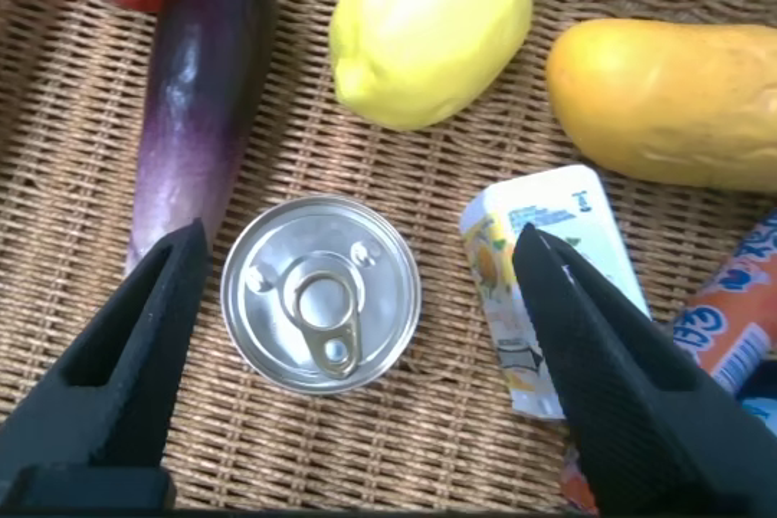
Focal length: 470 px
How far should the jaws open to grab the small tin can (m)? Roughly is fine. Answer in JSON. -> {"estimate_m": 0.06}
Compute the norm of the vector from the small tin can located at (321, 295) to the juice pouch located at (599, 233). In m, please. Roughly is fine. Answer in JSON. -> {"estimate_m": 0.09}
